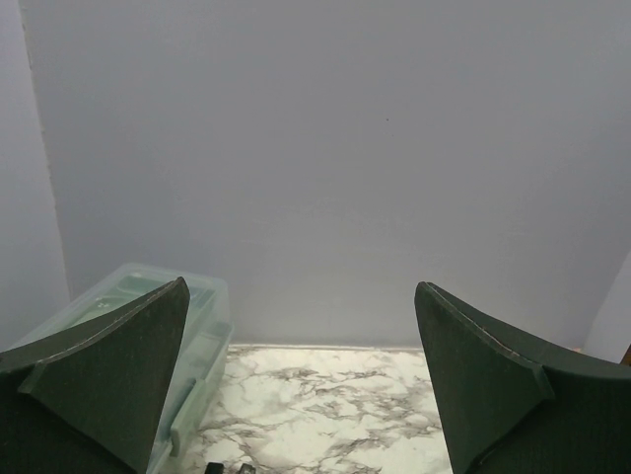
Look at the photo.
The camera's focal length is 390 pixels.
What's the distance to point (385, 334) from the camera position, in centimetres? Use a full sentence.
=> Point (385, 334) is at a depth of 88.4 cm.
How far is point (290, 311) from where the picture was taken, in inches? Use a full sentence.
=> The camera sees point (290, 311) at a depth of 32.6 in.
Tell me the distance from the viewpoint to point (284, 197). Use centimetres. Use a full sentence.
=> In this image, the depth of point (284, 197) is roughly 72.2 cm.
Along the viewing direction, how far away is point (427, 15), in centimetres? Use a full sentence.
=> Seen from the camera, point (427, 15) lies at a depth of 62.2 cm.
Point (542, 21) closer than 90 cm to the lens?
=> yes
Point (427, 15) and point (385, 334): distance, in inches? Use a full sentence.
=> Taking depth into account, point (427, 15) and point (385, 334) are 25.0 in apart.
